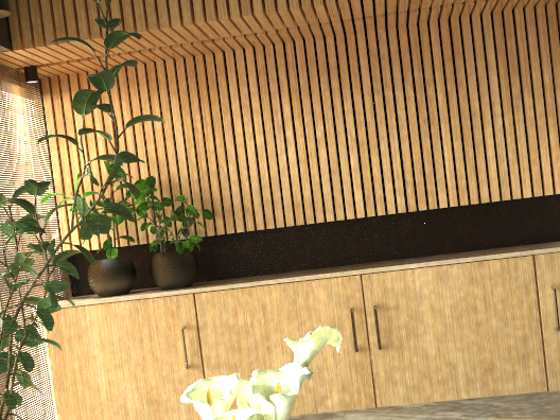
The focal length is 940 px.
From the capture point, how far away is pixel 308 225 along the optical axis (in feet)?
25.0

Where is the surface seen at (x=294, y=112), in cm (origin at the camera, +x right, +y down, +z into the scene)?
(11, -76, 743)

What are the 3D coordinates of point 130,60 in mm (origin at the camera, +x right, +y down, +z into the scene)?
(-787, -784, 5024)

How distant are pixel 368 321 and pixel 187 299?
1.34 meters

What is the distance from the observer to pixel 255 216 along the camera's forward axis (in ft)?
25.2

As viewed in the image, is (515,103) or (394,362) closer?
(394,362)

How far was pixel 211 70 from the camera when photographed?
24.6 ft

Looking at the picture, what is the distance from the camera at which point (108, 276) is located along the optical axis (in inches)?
280

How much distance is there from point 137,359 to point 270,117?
2.15 meters

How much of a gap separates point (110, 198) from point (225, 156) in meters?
0.96

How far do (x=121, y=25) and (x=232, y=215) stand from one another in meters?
1.82

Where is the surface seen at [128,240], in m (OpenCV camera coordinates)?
(-1.20, 0.24, 7.48)

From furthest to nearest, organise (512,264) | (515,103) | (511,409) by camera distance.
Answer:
(515,103)
(512,264)
(511,409)

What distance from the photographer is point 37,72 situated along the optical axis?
7.45m

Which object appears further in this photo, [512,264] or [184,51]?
[184,51]

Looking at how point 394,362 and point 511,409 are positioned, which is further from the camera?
point 394,362

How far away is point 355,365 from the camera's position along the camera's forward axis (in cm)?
677

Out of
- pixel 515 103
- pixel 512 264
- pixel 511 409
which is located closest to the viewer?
pixel 511 409

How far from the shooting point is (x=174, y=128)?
24.7ft

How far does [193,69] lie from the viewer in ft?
24.7

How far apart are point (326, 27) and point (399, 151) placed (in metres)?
1.19

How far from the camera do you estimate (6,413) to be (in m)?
5.30

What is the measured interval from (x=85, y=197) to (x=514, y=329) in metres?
3.52
